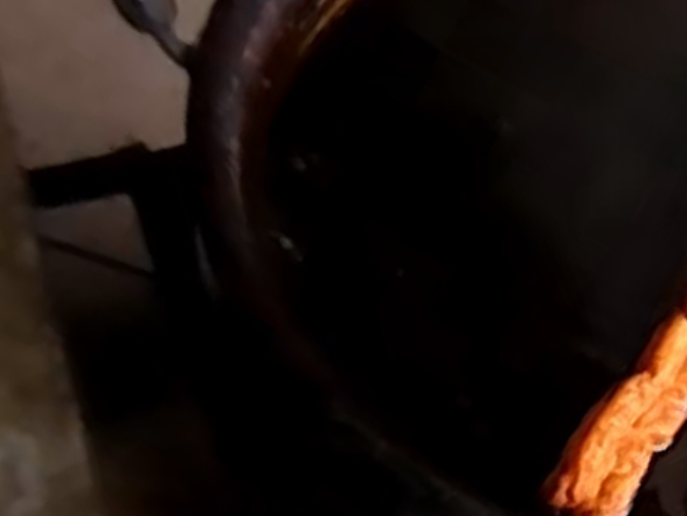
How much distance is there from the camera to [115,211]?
1.099 m

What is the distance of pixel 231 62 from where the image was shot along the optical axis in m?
0.751

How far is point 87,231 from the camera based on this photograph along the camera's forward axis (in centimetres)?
110.7

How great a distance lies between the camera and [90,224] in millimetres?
1098

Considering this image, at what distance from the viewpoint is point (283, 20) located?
0.817 meters

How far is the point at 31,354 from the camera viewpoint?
704mm

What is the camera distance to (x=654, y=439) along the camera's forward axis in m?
0.658

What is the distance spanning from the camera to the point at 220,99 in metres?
0.727
